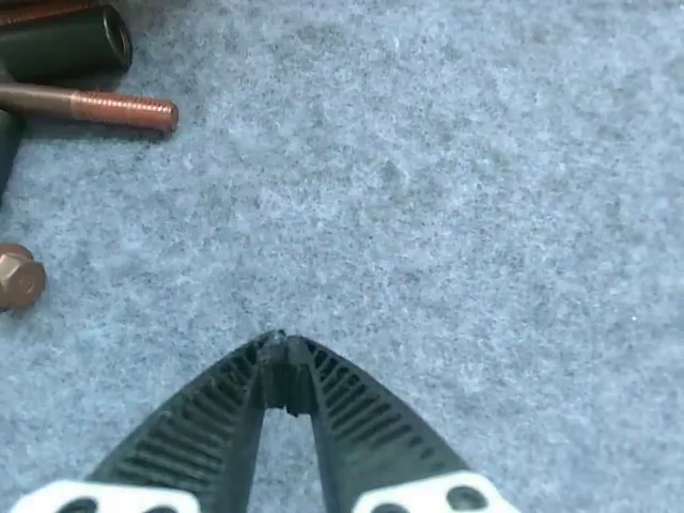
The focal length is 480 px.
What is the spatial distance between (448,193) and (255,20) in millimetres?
84

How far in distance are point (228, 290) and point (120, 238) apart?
1.50 inches

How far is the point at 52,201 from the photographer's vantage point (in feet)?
0.501

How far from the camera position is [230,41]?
155 mm

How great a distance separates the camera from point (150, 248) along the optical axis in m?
0.147

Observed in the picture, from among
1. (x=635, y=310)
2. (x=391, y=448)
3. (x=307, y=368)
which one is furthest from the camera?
(x=635, y=310)

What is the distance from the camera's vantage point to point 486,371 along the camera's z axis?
0.435 feet

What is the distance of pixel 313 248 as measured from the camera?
14.3cm

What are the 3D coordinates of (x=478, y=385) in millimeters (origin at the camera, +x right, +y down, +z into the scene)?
(35, 35, 132)

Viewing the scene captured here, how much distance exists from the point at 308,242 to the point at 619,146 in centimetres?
9.4

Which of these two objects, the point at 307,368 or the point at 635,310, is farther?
the point at 635,310

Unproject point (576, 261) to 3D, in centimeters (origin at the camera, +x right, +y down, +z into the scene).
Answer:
(6.3, 0.1, 13.5)

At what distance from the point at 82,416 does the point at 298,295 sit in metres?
0.072

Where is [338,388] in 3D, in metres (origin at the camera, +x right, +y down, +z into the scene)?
(-0.002, 0.028, 0.101)

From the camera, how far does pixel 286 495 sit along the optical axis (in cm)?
13.2

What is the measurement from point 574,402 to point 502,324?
0.027m

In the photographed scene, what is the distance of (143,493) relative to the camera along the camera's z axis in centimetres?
7.5

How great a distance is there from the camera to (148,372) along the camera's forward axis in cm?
14.1

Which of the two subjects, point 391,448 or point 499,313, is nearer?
point 391,448

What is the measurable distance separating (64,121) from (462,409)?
0.498ft

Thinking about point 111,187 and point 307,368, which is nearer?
point 307,368

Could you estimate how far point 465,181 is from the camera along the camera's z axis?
5.58 inches

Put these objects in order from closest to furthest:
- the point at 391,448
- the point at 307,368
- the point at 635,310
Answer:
the point at 391,448 < the point at 307,368 < the point at 635,310
